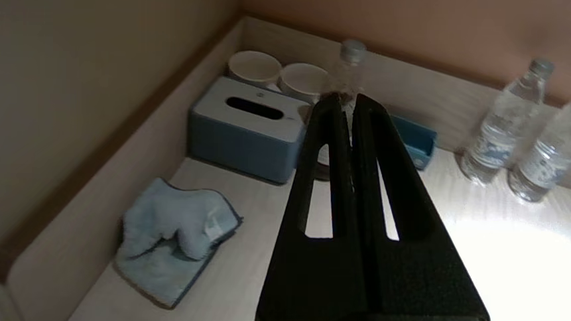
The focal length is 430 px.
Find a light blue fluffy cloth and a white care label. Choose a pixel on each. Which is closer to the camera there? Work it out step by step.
Light blue fluffy cloth: at (179, 221), depth: about 50.4 cm
White care label: at (544, 168), depth: about 69.4 cm
Compare the depths: 50.4 < 69.4
Closer: light blue fluffy cloth
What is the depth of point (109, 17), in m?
0.389
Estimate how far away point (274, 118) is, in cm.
65.1
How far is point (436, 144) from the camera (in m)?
0.792
